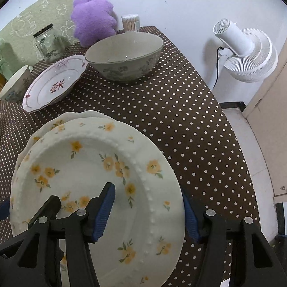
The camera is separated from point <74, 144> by 13.5 cm.
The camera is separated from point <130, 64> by 15.1 cm.
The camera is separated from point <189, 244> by 11.5 cm.
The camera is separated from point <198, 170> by 15.2 cm.
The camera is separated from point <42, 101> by 22.4 cm.
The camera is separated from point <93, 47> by 18.2 cm.
